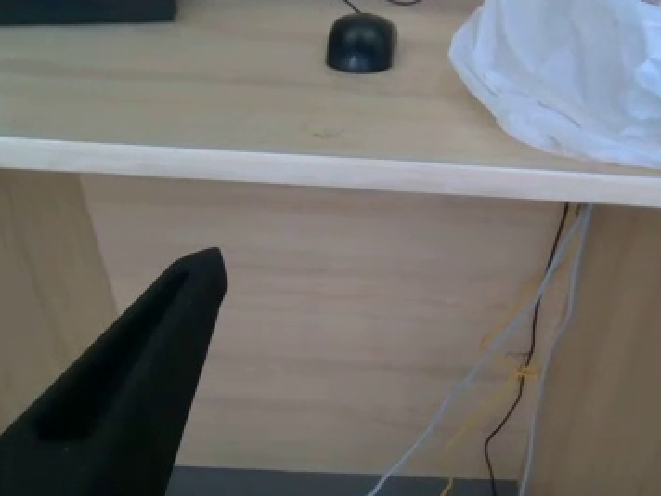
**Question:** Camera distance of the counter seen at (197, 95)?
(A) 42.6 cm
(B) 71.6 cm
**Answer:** A

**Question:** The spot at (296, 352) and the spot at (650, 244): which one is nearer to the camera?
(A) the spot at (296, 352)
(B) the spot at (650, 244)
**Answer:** B

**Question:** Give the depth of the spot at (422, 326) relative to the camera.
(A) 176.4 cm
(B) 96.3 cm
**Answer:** B

